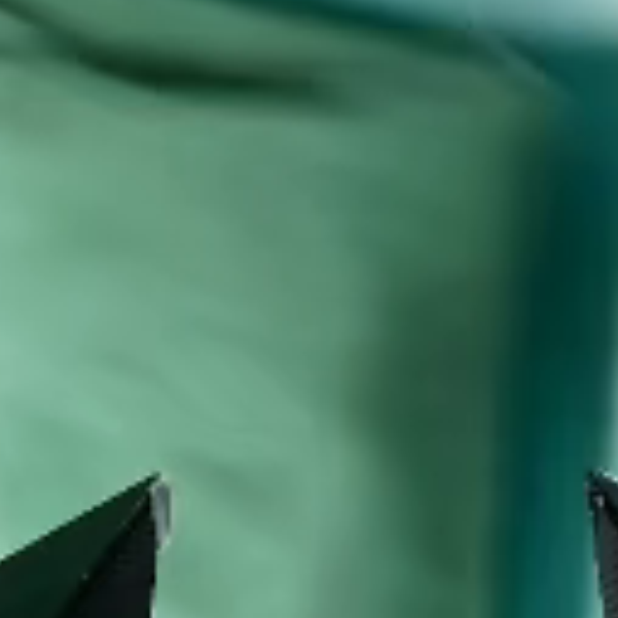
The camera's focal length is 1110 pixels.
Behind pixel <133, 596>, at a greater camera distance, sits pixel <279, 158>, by 2.4 inches.
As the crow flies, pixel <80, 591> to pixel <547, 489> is 4.7 inches.
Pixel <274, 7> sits 9.2 inches from the camera.
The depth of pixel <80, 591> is 6.1 inches.
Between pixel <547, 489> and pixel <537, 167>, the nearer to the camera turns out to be pixel <537, 167>.
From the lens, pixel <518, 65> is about 8.0 inches away.
